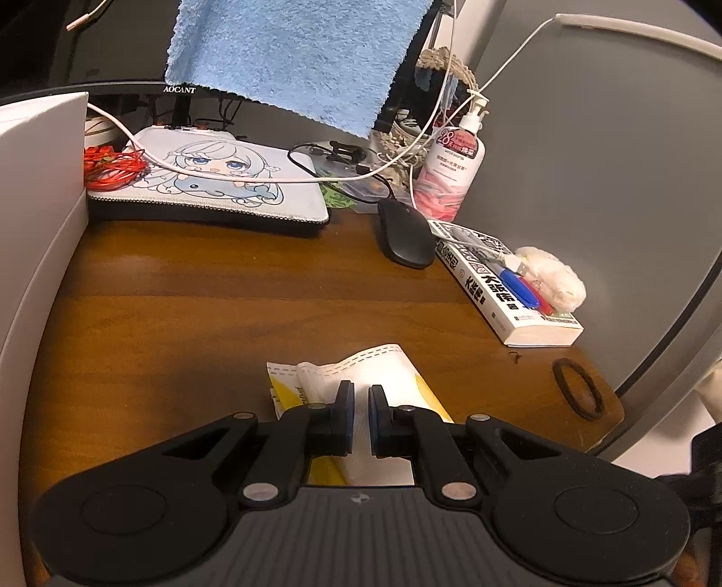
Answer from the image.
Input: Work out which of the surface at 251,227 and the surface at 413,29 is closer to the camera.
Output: The surface at 251,227.
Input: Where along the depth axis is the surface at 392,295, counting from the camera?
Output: About 27.5 centimetres.
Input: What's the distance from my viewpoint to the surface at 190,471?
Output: About 6.2 centimetres.
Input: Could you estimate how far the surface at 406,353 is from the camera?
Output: About 22.6 centimetres.
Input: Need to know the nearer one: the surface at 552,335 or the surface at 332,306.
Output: The surface at 332,306.
